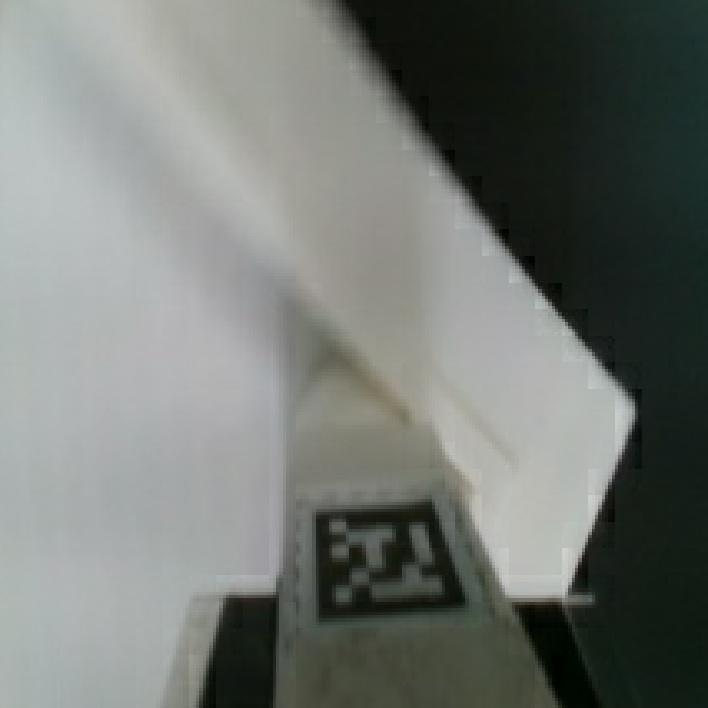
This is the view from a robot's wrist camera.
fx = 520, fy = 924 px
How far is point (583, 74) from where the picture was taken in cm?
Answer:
Roughly 13.7 cm
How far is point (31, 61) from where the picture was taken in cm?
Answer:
Roughly 12.2 cm
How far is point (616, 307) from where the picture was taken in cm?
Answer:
Roughly 14.6 cm
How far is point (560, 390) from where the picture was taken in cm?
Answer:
Roughly 11.9 cm
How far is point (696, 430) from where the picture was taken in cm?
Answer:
Roughly 15.4 cm
